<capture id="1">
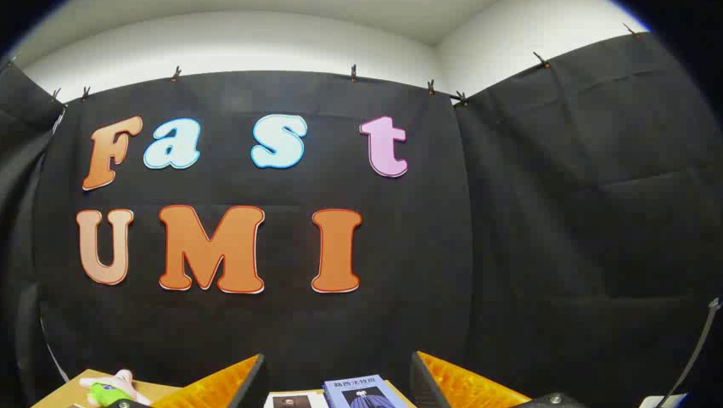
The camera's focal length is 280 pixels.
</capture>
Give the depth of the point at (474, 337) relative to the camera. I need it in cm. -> It's 84.2 centimeters away.
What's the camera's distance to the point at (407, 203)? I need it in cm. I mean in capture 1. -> The point at (407, 203) sits about 97.0 centimeters away.
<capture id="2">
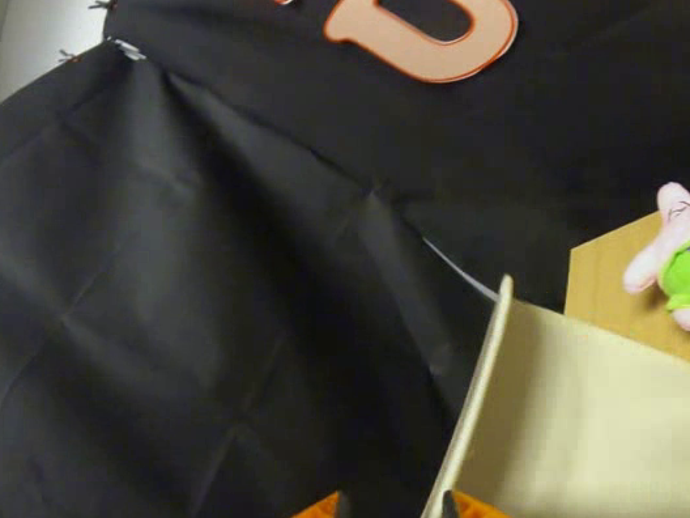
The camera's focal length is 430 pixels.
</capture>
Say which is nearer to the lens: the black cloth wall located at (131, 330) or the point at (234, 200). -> The black cloth wall located at (131, 330).
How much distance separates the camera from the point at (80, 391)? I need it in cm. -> Close to 53.6 centimeters.
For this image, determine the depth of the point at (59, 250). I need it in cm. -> That's 63.1 centimeters.
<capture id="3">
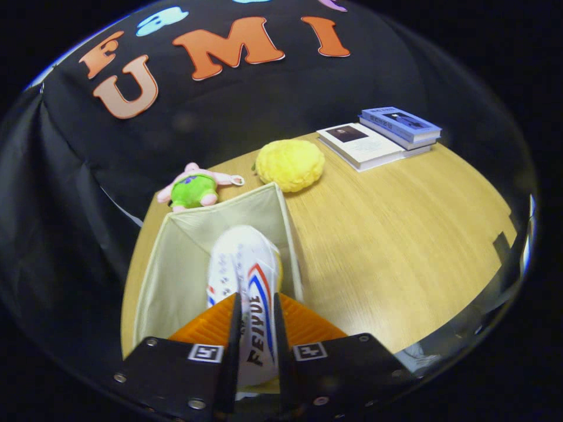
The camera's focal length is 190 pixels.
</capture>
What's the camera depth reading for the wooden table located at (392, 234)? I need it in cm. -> Around 32.3 centimeters.
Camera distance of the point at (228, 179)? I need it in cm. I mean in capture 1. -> About 82.1 centimeters from the camera.
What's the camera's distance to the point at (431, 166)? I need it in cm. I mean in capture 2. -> Roughly 86.2 centimeters from the viewpoint.
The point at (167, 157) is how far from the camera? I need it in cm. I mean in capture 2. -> 79.0 centimeters from the camera.
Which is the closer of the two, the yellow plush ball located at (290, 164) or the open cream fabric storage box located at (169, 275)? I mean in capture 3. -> The open cream fabric storage box is nearer the lens.
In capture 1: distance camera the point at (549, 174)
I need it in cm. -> Looks like 75.5 centimeters.
